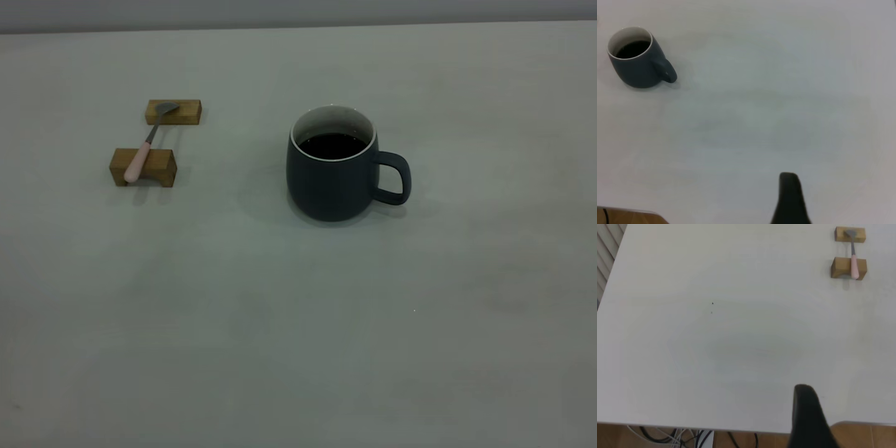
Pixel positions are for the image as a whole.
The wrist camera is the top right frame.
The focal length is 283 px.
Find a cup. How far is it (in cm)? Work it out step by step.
Pixel: (636, 63)
Opposite edges: (617, 74), (661, 47)
Span in pixels = sqrt((661 - 617)**2 + (74 - 47)**2) = 52 px
True span ~ 9.5 cm
Distance from the camera = focal length * true span / span in pixels = 283 * 9.5 / 52 = 51.7 cm
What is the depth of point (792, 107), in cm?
55.7
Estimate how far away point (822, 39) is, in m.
0.644
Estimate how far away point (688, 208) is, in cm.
46.3
